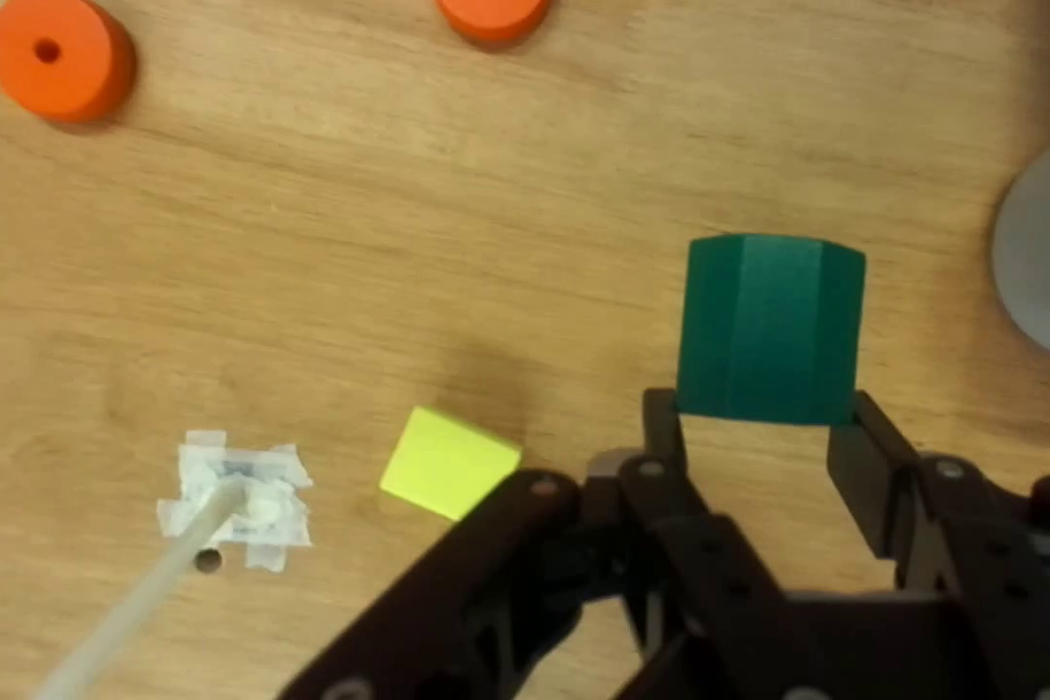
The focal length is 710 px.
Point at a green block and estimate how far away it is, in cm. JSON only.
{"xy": [775, 285], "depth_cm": 14.9}
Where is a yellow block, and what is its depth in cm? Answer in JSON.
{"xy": [451, 460], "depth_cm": 20.9}
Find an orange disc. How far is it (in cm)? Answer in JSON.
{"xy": [66, 50], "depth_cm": 20.9}
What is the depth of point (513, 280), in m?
0.234
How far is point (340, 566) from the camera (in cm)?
24.2
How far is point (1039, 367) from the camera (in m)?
0.248
